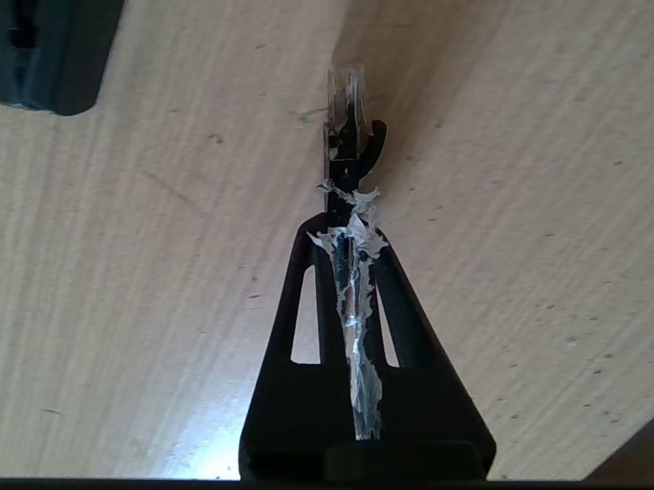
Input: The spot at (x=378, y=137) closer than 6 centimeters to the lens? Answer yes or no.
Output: no
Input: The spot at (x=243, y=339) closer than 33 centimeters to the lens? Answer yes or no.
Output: yes
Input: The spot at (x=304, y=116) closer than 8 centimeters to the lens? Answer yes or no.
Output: no
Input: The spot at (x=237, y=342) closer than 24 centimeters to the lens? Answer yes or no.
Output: yes
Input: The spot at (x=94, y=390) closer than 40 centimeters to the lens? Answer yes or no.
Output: yes
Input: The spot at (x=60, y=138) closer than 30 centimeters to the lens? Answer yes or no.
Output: yes
